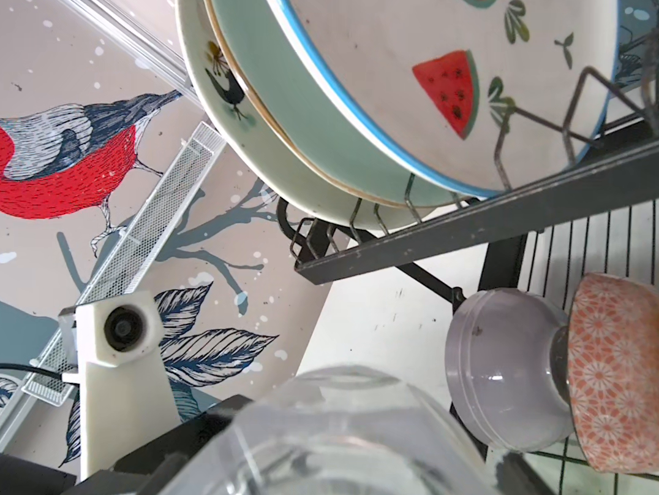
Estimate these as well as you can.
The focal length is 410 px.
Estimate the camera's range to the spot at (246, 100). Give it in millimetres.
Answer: 200 millimetres.
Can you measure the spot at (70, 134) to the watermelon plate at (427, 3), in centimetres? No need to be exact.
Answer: 73 centimetres.
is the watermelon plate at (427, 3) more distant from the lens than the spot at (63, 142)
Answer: No.
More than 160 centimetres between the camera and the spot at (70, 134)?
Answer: No.
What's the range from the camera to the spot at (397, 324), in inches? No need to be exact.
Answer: 23 inches.
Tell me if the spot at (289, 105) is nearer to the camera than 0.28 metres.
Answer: Yes.
